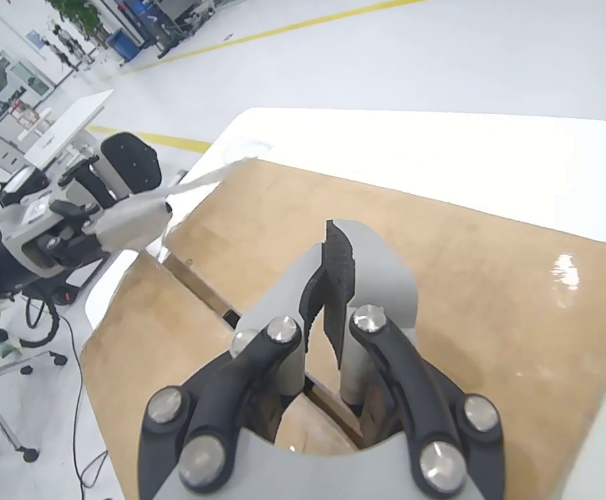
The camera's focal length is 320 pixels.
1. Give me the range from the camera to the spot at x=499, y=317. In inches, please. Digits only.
5
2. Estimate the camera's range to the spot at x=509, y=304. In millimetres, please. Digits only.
121
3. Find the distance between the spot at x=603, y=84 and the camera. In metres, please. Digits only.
0.96
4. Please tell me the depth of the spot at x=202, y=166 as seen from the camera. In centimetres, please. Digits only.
75
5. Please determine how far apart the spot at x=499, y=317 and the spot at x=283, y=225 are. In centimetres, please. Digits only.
15
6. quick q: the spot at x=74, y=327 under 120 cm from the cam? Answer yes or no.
no
